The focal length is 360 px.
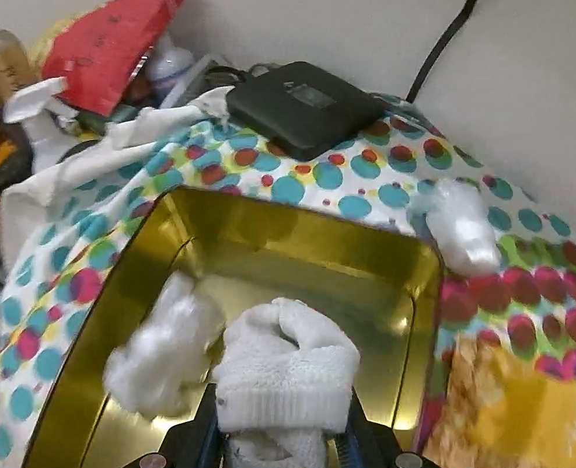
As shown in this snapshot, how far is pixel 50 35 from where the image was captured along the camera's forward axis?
38.9 cm

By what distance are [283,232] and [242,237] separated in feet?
0.102

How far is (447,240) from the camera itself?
8.05 inches

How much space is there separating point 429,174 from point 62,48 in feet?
1.521

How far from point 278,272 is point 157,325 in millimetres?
83

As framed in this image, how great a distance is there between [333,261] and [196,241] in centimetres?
8.9

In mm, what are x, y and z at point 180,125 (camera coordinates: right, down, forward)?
(-93, -99, 299)

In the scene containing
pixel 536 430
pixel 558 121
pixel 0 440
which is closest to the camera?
pixel 536 430

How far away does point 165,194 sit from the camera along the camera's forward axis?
19.4 cm

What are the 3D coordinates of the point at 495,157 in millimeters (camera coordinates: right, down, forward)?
(184, -77, 280)

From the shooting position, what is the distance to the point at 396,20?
0.259 meters

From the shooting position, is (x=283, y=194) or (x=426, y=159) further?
(x=426, y=159)

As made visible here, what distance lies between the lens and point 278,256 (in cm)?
22.2

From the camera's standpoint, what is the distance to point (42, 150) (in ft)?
1.029

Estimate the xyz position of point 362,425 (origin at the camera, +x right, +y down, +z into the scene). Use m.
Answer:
(0.020, 0.049, 0.084)

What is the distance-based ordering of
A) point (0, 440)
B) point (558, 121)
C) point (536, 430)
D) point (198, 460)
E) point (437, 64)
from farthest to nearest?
point (437, 64) > point (558, 121) > point (0, 440) > point (536, 430) > point (198, 460)

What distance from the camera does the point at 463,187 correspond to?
0.220 meters

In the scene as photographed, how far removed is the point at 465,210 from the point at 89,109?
1.227 feet

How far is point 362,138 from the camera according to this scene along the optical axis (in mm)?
294

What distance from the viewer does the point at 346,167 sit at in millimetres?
274

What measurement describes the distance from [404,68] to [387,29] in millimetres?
39

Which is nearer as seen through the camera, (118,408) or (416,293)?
(118,408)
